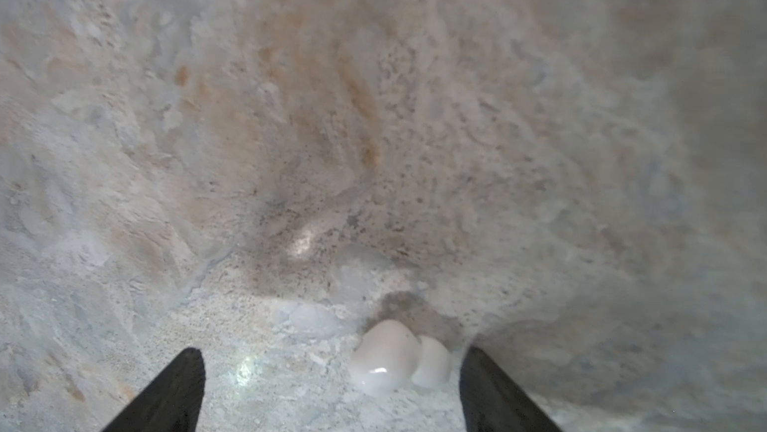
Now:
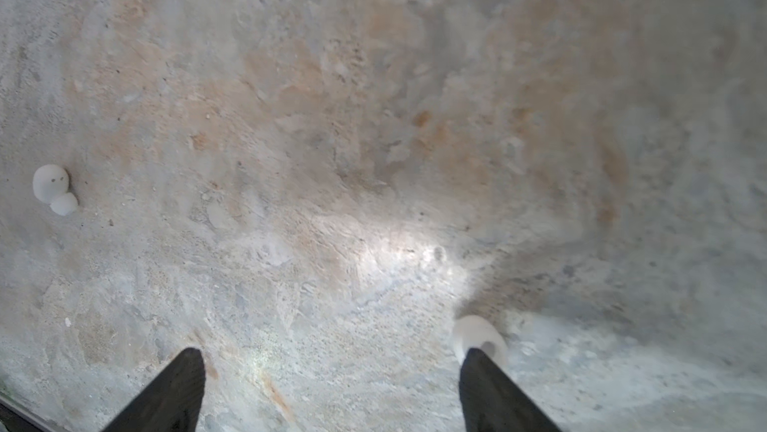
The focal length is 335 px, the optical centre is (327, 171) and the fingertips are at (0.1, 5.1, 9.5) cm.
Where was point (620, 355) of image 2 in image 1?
[417, 302]
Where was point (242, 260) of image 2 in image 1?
[68, 266]
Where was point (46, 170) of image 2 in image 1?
out of view
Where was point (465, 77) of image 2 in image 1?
[207, 21]
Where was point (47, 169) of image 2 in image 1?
out of view
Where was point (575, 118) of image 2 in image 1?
[315, 51]
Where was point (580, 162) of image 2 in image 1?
[332, 100]
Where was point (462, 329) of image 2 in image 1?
[280, 302]
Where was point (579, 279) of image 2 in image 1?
[363, 229]
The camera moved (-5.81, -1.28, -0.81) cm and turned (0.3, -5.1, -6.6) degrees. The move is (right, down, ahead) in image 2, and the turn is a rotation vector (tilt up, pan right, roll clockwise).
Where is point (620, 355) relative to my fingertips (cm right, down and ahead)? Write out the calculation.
Same point in image 1: (417, 302)
Lens distortion: small
Without the rotation = (417, 302) rotated by (-0.3, 5.1, 6.6) degrees = (434, 319)
Shift in x = 434 − 620 = -186 px
Pixels from centre = 434 − 327 = 107 px
Depth = (focal length × move right − pixels from centre × move ahead) ÷ shift = (335 × (-5.81) − 107 × (-0.81)) ÷ (-186) = (-1946.35 − (-86.67)) ÷ (-186) = -1859.68 ÷ (-186) = 10.0 cm
Right of the camera ≈ 8.8 cm
Down from the camera ≈ 5.1 cm
From the fingertips = (right, down, depth) − fingertips = (8.8, 5.1, 10.0) − (0.1, 5.1, 9.5) = (8.7, 0.0, 0.5) cm
Between the fingers? no
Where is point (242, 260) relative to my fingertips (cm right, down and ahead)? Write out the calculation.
Same point in image 1: (68, 266)
Lens distortion: small
Without the rotation = (68, 266) rotated by (-0.3, 5.1, 6.6) degrees = (104, 235)
Shift in x = 104 − 242 = -138 px
Pixels from centre = 104 − 327 = -223 px
Depth = (focal length × move right − pixels from centre × move ahead) ÷ shift = (335 × (-5.81) − (-223) × (-0.81)) ÷ (-138) = (-1946.35 − 180.63) ÷ (-138) = -2126.98 ÷ (-138) = 15.4 cm
Right of the camera ≈ -3.9 cm
Down from the camera ≈ 3.8 cm
From the fingertips = (right, down, depth) − fingertips = (-3.9, 3.8, 15.4) − (0.1, 5.1, 9.5) = (-4.0, -1.3, 5.9) cm
Between the fingers? no
